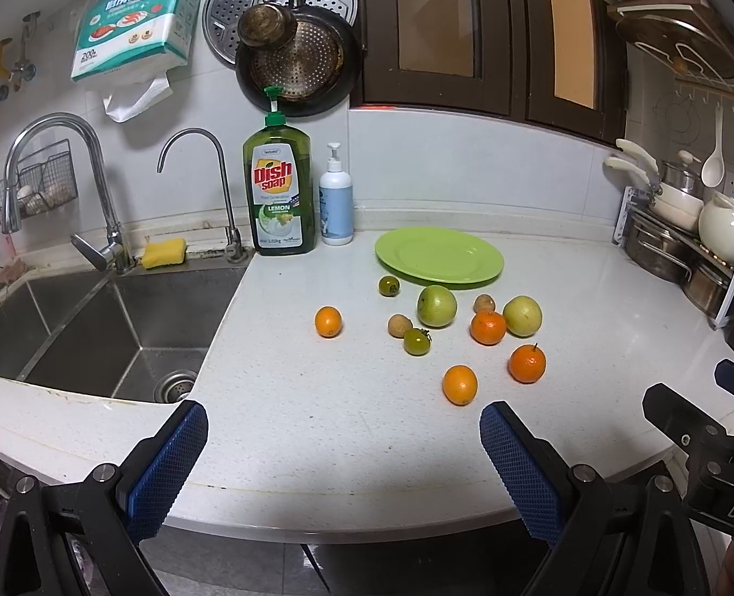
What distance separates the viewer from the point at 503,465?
8.7 centimetres

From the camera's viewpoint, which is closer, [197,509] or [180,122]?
[197,509]

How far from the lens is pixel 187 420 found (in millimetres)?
85

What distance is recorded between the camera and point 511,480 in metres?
0.08

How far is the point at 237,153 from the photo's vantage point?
0.57m

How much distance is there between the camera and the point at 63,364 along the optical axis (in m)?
0.38

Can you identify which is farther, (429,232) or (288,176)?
(429,232)

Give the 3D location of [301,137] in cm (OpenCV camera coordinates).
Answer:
(-10.2, -26.1, 48.4)

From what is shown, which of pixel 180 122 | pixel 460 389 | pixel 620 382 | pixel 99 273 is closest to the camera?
pixel 460 389

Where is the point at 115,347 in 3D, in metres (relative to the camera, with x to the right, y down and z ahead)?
(-0.530, 0.101, 0.547)

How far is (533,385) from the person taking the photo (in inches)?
12.35

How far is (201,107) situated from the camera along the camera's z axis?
1.670 ft

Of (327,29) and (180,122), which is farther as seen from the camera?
(180,122)

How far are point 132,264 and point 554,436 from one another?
77.6cm

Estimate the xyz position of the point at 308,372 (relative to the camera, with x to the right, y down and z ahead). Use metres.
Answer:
(-0.060, 0.077, 0.330)

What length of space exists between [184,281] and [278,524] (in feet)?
1.70

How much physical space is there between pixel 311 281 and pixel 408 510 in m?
0.36

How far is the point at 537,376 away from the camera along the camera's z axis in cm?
30.5

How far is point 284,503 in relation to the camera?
0.21 metres

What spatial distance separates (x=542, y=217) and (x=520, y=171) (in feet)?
0.41

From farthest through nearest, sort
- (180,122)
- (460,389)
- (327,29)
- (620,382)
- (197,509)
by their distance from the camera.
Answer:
(180,122) > (327,29) > (620,382) > (460,389) > (197,509)

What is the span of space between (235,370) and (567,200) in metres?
0.79

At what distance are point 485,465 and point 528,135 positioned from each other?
2.148 feet
